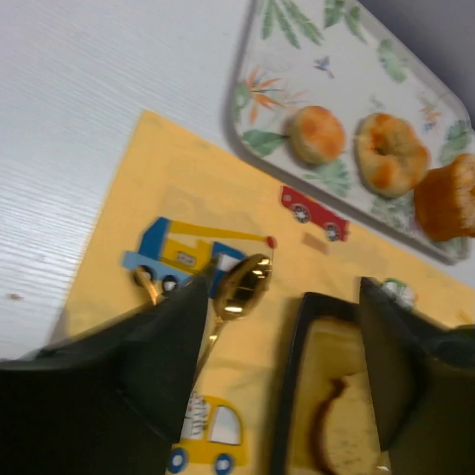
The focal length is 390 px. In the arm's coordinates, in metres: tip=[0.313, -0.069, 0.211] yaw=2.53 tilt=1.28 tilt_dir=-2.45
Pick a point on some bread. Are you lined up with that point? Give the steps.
Bread: at (348, 435)
Going straight down, the gripper lands at: (119, 321)
Offset right in the image ~ 0.215 m
Offset up in the image ~ -0.098 m
Image right, in the arm's axes = (cos(yaw), sin(yaw)) = (cos(2.53), sin(2.53)) = (-0.819, 0.574)
Image up, in the arm's axes = (-sin(yaw), cos(yaw)) = (-0.574, -0.819)
Move = offset right * image right + offset up * image up = 0.215 * (-0.819, 0.574) + (-0.098) * (-0.574, -0.819) = (-0.120, 0.204) m
Target = tip + move = (0.313, -0.069) + (-0.120, 0.204) = (0.193, 0.135) m
Length of the move = sqrt((-0.120)**2 + 0.204**2) = 0.237 m
Lined up (within 0.02 m)? 0.237 >= 0.02, so no
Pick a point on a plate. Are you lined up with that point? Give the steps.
Plate: at (299, 366)
Going straight down, the gripper lands at: (119, 321)
Offset right in the image ~ 0.156 m
Offset up in the image ~ -0.033 m
Image right, in the arm's axes = (cos(yaw), sin(yaw)) = (cos(2.53), sin(2.53)) = (-0.819, 0.574)
Image up, in the arm's axes = (-sin(yaw), cos(yaw)) = (-0.574, -0.819)
Move = offset right * image right + offset up * image up = 0.156 * (-0.819, 0.574) + (-0.033) * (-0.574, -0.819) = (-0.109, 0.117) m
Target = tip + move = (0.313, -0.069) + (-0.109, 0.117) = (0.204, 0.048) m
Length of the move = sqrt((-0.109)**2 + 0.117**2) = 0.160 m
Lined up (within 0.02 m)? 0.160 >= 0.02, so no
